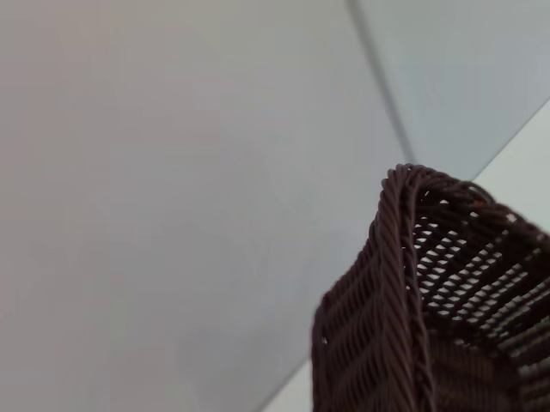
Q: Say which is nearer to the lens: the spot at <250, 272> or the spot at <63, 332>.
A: The spot at <63, 332>.
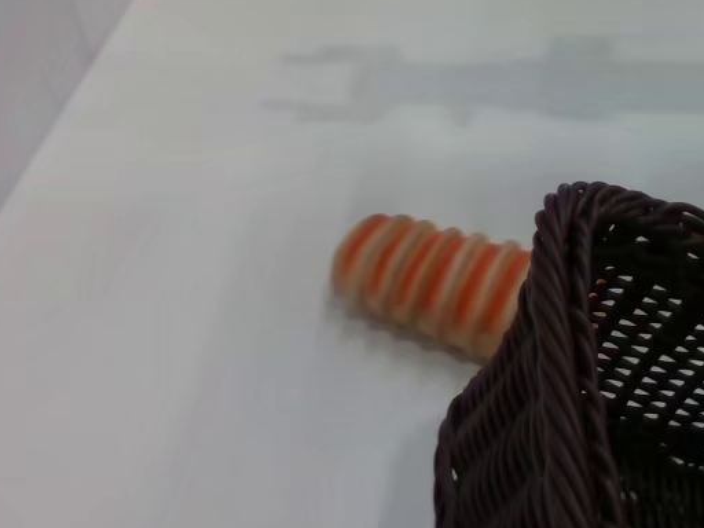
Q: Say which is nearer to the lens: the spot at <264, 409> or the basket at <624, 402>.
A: The basket at <624, 402>.
